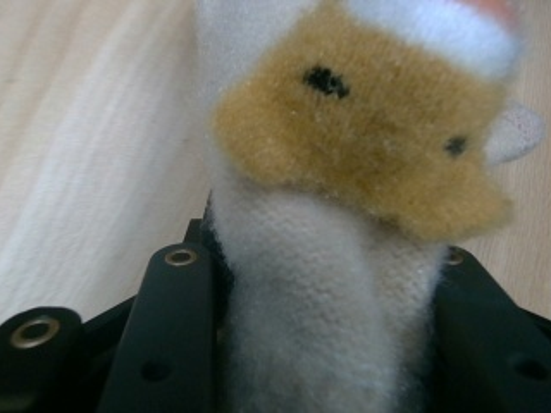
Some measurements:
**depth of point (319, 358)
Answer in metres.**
0.066 metres, roughly.

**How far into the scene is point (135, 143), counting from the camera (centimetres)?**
14.4 centimetres.

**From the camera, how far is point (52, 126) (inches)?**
I'd estimate 5.5 inches.

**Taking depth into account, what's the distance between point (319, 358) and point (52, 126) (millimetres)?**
Close to 132 millimetres.

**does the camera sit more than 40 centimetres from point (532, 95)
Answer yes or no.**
no

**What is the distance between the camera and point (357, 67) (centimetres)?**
Point (357, 67) sits about 6.6 centimetres away.

